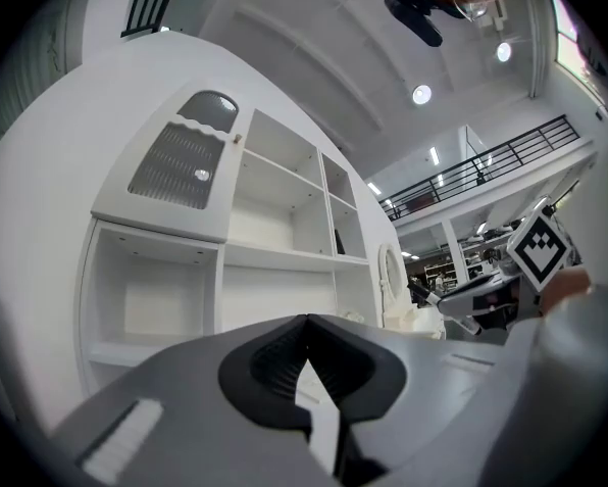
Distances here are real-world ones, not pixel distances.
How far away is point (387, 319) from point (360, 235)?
0.918m

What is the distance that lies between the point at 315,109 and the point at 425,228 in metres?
4.684

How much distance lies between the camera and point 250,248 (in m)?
0.373

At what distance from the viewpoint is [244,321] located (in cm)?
52.4

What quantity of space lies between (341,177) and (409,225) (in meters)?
3.856

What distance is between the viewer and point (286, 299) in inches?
26.40

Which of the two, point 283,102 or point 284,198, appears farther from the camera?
point 283,102

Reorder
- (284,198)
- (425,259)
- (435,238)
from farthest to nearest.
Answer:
1. (425,259)
2. (435,238)
3. (284,198)

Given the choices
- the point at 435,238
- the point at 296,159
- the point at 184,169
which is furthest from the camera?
the point at 435,238

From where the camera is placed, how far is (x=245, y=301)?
21.69 inches

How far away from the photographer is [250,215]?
662mm

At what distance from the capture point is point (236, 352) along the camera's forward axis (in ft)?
0.206

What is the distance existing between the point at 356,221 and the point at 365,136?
17.623 feet

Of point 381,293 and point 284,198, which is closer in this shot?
point 284,198

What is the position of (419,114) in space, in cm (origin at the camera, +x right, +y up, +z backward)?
(358.2, 397.0, -319.4)

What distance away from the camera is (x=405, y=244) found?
16.858 ft

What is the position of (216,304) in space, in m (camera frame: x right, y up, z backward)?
(-0.178, -0.126, -0.280)

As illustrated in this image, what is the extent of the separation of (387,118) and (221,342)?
6055 millimetres

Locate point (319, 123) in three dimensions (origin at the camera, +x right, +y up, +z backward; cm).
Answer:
(50.4, 389.1, -418.2)

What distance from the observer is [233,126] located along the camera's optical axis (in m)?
0.408

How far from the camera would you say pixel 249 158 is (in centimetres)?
46.4

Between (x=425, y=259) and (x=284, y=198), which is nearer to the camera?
(x=284, y=198)

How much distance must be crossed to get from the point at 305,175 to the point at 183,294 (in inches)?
30.62
